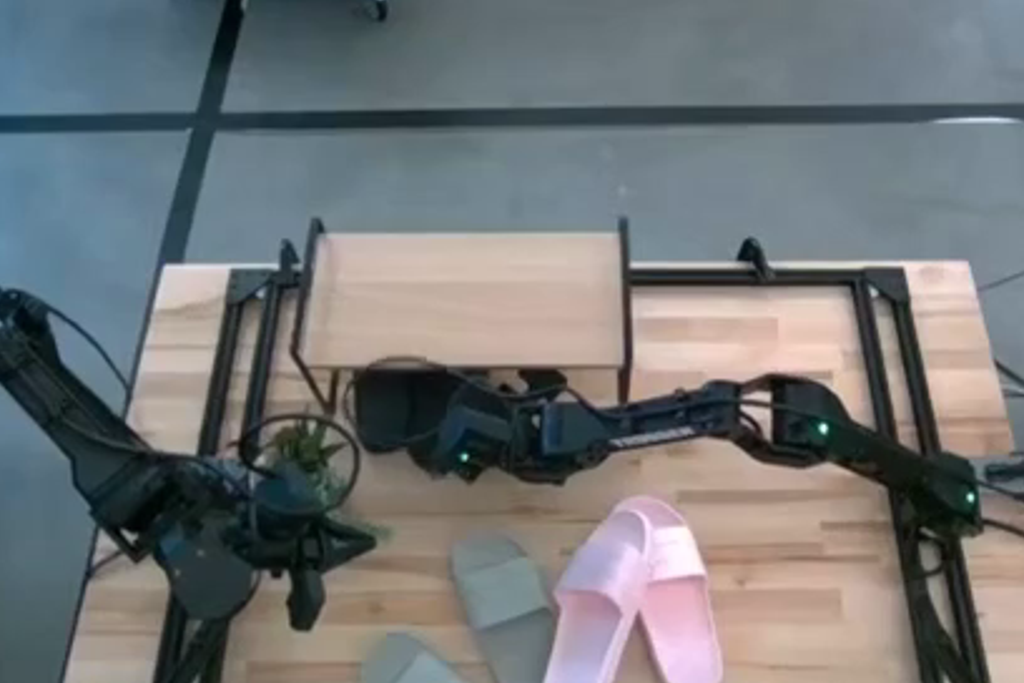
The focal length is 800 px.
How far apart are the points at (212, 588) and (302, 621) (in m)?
0.10
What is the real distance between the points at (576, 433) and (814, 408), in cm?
24.2
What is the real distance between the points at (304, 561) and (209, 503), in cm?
21.9
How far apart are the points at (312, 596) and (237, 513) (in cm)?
11.6
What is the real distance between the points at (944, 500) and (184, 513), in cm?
78.2
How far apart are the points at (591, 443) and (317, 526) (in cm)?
29.3
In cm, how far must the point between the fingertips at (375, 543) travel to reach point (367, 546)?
1.3
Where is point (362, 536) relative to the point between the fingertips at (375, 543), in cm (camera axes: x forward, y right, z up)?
-1.0, -1.1, 1.0
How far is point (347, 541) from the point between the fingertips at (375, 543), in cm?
3.7
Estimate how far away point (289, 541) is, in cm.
76.0
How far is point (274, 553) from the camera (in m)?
0.77
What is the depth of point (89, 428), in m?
0.71
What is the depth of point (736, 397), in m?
0.78
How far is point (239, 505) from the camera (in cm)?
77.1
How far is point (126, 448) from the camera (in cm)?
70.5
